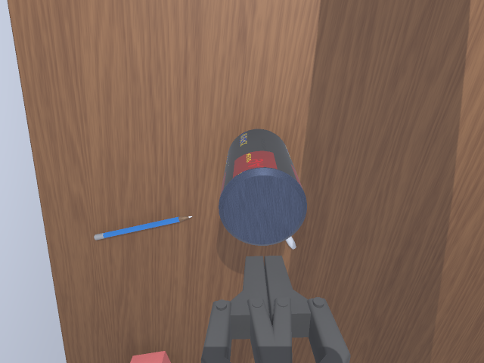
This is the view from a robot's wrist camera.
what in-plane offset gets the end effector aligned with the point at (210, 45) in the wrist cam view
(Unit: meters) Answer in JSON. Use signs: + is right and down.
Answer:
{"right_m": -0.040, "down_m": -0.106}
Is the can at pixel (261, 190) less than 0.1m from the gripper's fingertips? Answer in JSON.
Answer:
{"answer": true}
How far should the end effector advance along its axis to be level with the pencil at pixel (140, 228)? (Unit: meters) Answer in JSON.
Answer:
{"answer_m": 0.182}
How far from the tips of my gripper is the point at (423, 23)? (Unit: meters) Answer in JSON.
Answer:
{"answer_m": 0.274}
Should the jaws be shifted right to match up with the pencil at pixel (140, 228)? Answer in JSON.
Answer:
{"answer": false}
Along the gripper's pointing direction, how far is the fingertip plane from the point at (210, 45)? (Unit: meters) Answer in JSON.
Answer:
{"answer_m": 0.190}
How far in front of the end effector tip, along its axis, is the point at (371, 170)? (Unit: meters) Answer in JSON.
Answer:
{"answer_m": 0.183}
